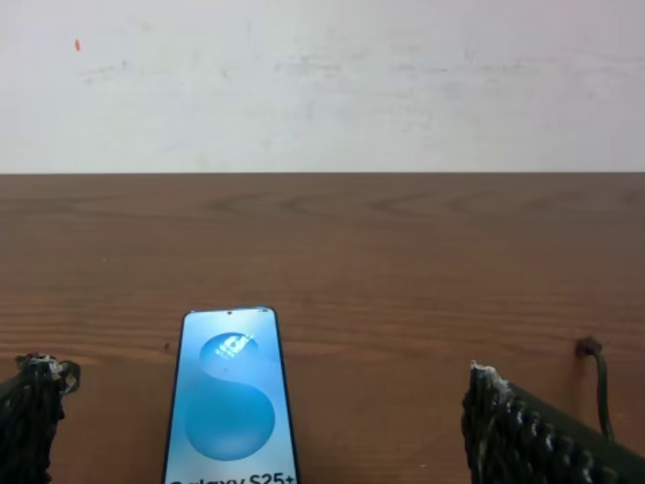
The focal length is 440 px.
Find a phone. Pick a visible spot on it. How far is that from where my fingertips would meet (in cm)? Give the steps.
Where the fingertips would meet: at (265, 396), depth: about 9.5 cm
Phone: at (231, 448), depth: about 25.4 cm
Forward = object depth - fingertip depth = 25.4 - 9.5 = 15.9 cm
Right of the fingertips: about -2.1 cm
Down from the fingertips: about 8.7 cm
Straight-line distance = sqrt(forward^2 + right^2 + down^2) = sqrt(15.9^2 + (-2.1)^2 + 8.7^2) = 18.2 cm
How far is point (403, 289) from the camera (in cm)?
39.4
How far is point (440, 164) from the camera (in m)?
0.619
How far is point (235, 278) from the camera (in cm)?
40.7
